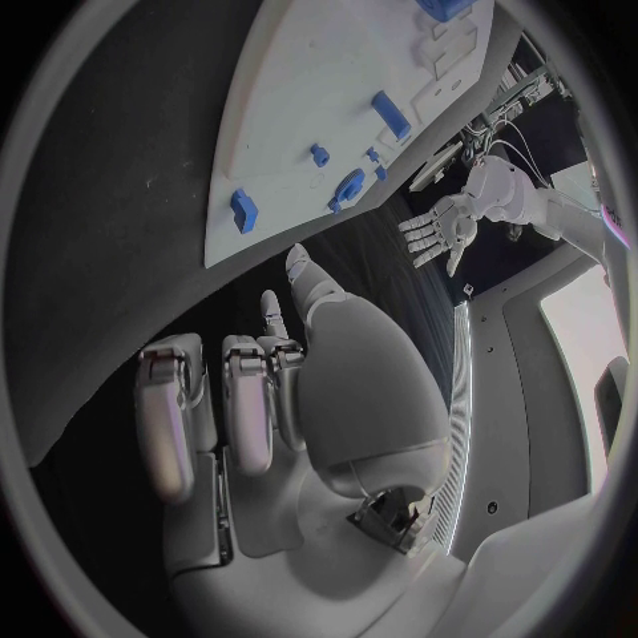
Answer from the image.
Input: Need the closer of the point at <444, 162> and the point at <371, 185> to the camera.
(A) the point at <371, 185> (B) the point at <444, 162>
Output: (A) the point at <371, 185>
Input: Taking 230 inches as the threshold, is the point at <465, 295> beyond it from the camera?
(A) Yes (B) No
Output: (B) No
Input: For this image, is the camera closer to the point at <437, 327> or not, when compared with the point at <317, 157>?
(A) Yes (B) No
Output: (B) No
